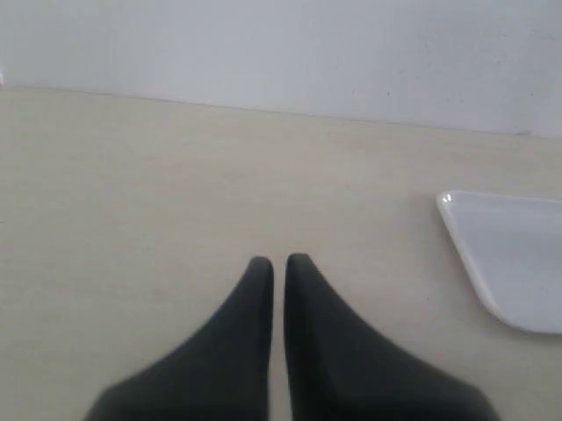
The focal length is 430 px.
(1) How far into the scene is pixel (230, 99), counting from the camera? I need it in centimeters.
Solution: 67 centimeters from the camera.
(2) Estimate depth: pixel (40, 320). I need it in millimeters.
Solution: The depth is 321 millimeters.
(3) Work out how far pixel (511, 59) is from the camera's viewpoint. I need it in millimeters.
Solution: Looks like 618 millimeters.
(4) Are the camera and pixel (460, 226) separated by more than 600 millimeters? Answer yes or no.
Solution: No.
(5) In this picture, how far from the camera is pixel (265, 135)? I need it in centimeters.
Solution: Roughly 61 centimeters.
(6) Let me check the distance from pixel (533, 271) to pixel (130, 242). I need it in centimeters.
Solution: Around 38 centimeters, point to point.
